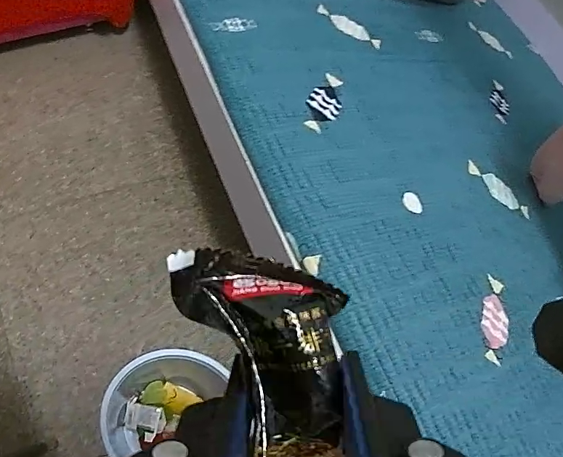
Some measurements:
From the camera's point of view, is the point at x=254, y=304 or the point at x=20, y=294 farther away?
point at x=20, y=294
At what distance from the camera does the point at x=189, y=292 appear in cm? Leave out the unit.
11.7
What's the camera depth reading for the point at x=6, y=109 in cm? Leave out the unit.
106.6
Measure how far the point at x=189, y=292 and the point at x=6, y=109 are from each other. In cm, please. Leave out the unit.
126.6
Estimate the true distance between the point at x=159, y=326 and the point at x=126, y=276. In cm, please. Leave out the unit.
14.2
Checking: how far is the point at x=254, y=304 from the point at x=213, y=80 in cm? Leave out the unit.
74.9
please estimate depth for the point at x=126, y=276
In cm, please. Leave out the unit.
98.1
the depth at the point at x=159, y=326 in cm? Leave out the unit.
95.3
